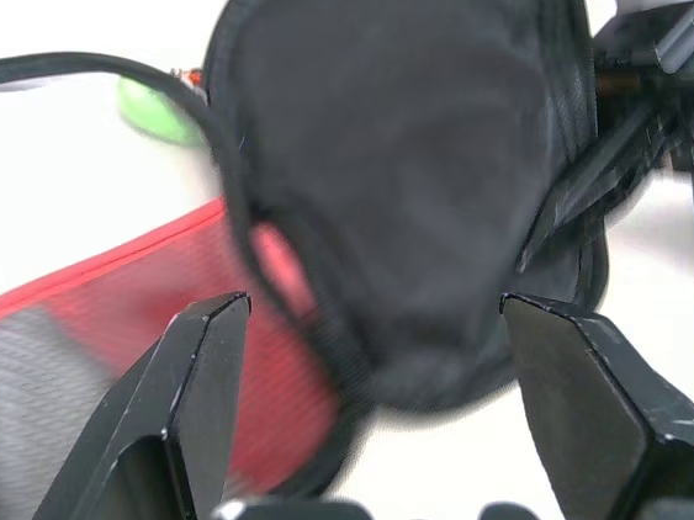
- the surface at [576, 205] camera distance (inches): 6.3
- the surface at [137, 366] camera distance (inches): 2.7
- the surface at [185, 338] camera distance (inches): 2.9
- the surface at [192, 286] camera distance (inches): 7.6
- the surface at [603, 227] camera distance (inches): 6.6
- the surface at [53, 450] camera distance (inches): 6.5
